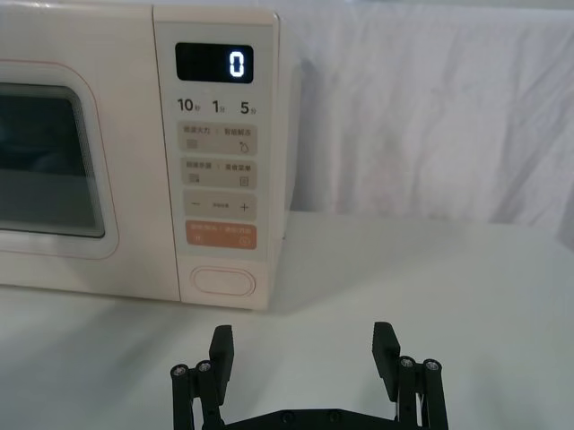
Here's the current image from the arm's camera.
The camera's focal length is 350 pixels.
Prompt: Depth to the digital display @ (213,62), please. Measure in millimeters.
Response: Roughly 232 millimeters

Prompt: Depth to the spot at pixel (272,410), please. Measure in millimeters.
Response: Roughly 244 millimeters

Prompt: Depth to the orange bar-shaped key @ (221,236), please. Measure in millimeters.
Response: Roughly 288 millimeters

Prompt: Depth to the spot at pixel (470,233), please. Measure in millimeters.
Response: Roughly 512 millimeters

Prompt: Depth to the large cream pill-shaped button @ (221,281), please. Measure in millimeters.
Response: Roughly 307 millimeters

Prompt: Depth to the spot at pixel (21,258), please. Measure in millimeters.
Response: Roughly 319 millimeters

